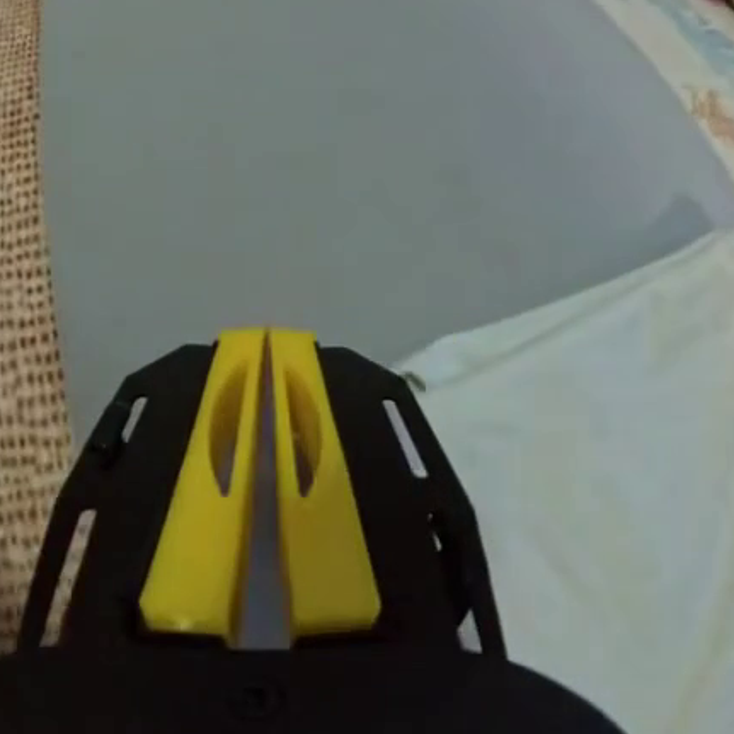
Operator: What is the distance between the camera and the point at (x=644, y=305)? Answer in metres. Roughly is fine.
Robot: 0.28
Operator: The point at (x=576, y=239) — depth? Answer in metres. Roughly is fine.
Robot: 0.29
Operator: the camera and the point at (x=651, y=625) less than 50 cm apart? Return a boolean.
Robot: True
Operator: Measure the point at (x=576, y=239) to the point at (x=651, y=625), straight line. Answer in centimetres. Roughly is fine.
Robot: 23
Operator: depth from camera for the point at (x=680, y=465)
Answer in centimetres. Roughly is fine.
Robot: 26
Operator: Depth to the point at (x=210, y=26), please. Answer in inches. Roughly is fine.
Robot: 11
